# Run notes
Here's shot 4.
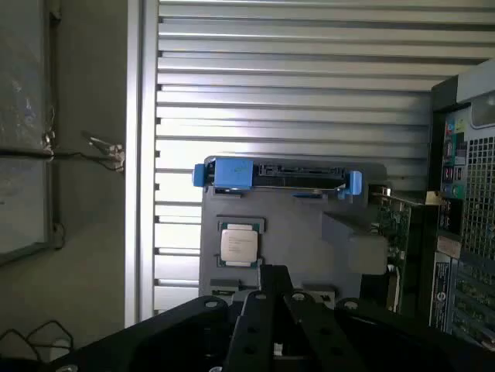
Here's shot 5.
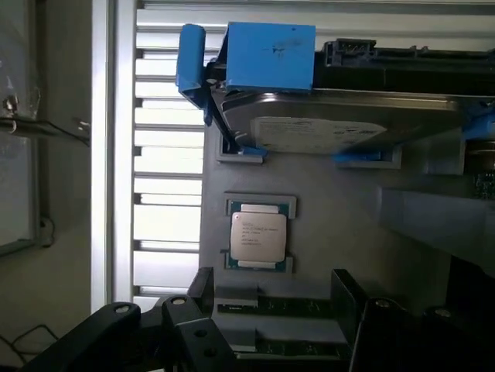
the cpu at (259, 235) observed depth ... 23.4 centimeters
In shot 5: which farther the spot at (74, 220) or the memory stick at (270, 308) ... The spot at (74, 220)
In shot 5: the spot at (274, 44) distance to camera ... 8.9 centimeters
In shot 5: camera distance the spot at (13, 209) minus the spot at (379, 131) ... 83.6 centimeters
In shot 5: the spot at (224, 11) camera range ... 24.6 centimeters
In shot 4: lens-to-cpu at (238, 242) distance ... 35.3 centimeters
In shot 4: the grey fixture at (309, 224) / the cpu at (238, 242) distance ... 8.6 centimeters
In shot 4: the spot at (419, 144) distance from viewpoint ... 36.3 centimeters
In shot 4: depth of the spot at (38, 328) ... 124.6 centimeters
